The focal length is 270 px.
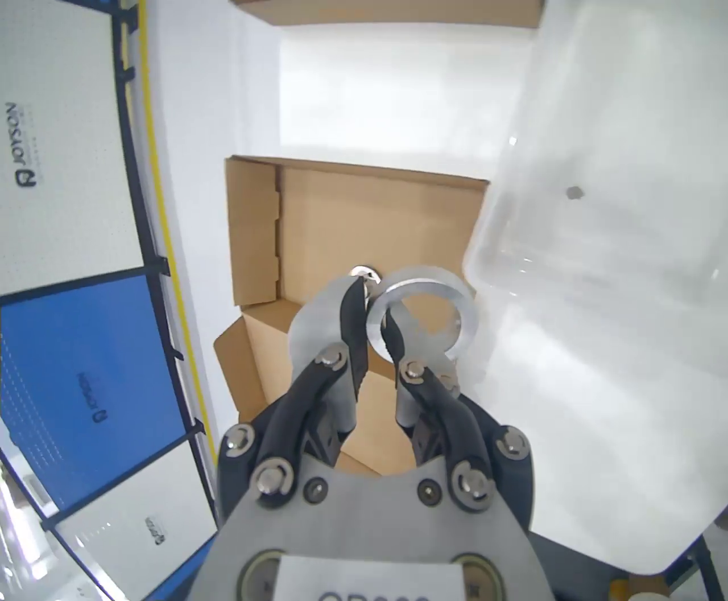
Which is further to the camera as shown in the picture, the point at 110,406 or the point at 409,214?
the point at 110,406

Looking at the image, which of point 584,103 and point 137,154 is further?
point 137,154

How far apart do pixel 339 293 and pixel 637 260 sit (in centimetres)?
26.5

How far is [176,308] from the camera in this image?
154.4 centimetres

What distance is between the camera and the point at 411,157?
276 millimetres

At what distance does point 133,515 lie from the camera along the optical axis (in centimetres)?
163.9

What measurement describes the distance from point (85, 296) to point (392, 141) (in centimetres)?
149.0

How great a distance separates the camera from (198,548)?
2254mm

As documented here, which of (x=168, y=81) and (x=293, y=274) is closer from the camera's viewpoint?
(x=293, y=274)

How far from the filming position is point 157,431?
1530 millimetres

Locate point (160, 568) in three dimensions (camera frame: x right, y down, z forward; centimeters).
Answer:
(-154.4, 207.3, 191.6)

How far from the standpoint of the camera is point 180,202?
4.191 feet

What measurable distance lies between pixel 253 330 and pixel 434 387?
33.9 centimetres

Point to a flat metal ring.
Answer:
[422,311]

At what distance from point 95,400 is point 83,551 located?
3.716 feet

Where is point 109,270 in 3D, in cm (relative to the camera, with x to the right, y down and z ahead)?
(-112.8, -14.9, 118.0)

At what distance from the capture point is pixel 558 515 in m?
0.309

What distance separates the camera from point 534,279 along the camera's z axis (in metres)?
0.251
